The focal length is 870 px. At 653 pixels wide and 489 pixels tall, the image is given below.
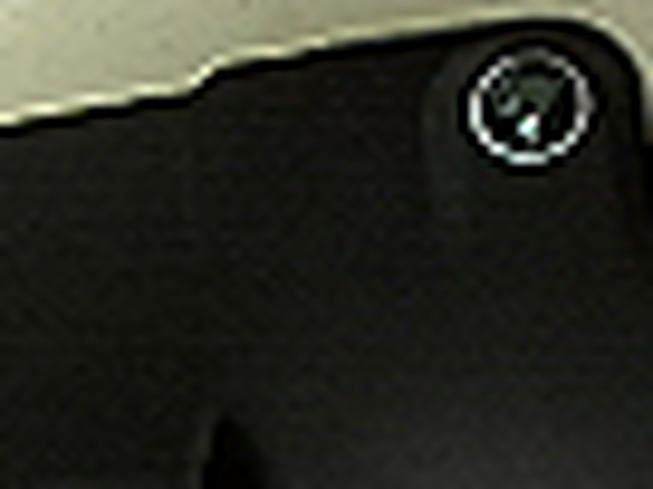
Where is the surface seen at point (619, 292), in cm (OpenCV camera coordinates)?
(12.9, 2.2, 40.3)

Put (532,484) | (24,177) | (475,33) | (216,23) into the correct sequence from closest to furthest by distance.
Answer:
(532,484) < (475,33) < (24,177) < (216,23)

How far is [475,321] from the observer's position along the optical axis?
40.7cm

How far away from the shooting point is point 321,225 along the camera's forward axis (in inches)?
16.84

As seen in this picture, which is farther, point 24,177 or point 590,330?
point 24,177

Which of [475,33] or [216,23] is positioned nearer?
[475,33]

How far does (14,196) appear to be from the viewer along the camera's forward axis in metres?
0.52

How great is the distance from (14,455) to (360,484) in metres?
0.20

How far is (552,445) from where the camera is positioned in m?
0.39

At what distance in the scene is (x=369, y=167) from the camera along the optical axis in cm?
43.2

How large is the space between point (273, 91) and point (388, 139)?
65 mm

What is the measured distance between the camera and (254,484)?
1.295 feet

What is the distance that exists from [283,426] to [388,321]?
2.75 inches

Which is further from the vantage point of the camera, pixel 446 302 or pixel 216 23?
pixel 216 23

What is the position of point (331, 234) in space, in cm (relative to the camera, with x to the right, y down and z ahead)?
(0.1, -0.4, 42.6)

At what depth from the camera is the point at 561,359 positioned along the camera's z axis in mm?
399

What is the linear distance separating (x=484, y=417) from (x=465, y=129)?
0.14 meters

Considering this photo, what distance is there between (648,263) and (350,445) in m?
0.15

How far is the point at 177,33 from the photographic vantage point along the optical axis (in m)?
0.79

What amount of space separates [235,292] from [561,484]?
0.17 meters

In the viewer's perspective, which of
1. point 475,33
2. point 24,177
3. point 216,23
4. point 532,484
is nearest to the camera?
point 532,484

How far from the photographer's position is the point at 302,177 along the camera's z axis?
0.44 metres

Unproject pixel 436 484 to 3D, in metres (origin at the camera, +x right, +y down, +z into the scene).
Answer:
(0.049, 0.108, 0.391)
